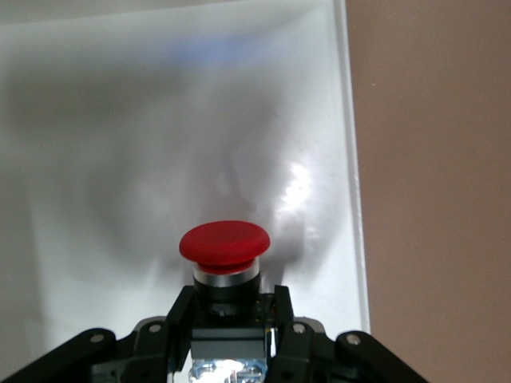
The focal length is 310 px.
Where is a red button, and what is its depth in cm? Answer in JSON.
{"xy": [224, 246], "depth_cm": 12.8}
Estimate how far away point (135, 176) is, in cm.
19.1
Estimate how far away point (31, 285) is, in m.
0.199
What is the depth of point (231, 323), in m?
0.128
